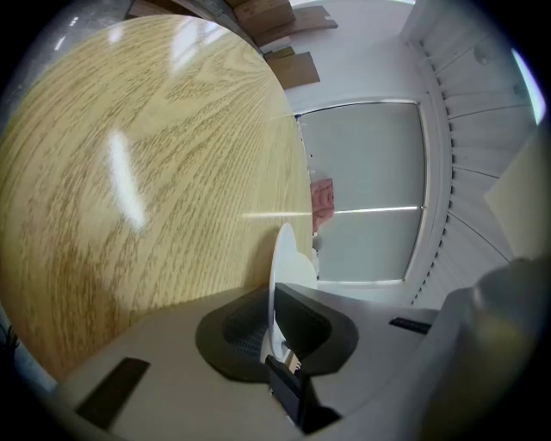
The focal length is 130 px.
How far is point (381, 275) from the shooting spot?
2.134 metres

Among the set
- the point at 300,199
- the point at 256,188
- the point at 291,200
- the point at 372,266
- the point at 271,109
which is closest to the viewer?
the point at 256,188

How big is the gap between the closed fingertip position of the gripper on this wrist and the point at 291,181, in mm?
171

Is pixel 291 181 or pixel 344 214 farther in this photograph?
pixel 344 214

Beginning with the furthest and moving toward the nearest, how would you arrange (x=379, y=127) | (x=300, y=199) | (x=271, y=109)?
(x=379, y=127)
(x=300, y=199)
(x=271, y=109)

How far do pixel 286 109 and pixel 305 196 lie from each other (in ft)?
0.744

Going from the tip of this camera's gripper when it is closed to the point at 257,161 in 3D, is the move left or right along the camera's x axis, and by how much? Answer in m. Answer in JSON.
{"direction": "left", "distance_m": 0.022}

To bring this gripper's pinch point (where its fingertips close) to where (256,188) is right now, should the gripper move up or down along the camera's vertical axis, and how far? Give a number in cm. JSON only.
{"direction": "up", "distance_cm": 8.3}

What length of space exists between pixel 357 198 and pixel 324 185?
632mm

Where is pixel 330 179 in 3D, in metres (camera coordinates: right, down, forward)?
(0.865, -0.622, 1.820)

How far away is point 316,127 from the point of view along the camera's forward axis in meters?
1.666

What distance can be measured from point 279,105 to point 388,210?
2442 millimetres

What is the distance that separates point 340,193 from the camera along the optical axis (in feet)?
6.326

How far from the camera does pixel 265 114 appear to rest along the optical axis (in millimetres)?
133

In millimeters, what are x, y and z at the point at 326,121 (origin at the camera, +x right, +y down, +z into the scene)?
(806, -1494, 1584)

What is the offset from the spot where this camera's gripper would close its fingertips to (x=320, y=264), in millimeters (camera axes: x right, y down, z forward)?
(989, 868, 2431)

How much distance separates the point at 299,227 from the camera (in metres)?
0.273

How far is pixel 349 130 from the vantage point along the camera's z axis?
4.997ft

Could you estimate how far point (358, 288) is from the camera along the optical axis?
7.617ft

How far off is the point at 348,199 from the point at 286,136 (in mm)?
2093

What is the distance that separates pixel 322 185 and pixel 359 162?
705mm

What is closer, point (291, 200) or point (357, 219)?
point (291, 200)

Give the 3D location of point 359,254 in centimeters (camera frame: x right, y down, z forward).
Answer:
(164.8, 64.5, 217.0)

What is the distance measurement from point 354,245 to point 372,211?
0.691 m

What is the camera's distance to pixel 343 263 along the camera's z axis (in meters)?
2.347

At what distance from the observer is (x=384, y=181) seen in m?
1.606

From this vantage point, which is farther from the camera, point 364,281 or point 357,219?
point 364,281
